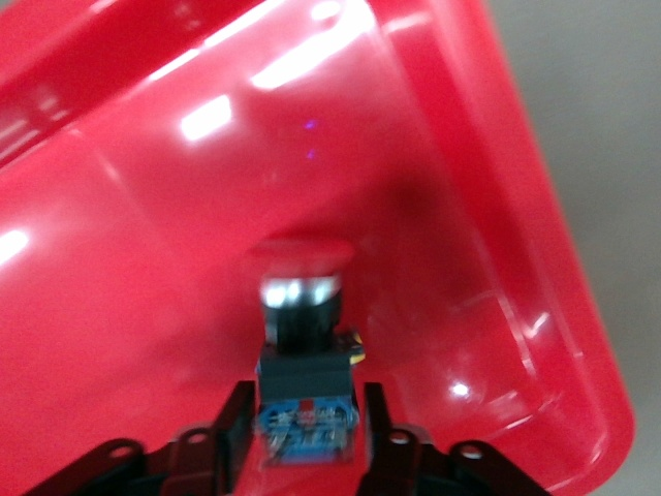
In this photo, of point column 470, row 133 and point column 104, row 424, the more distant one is point column 104, row 424.
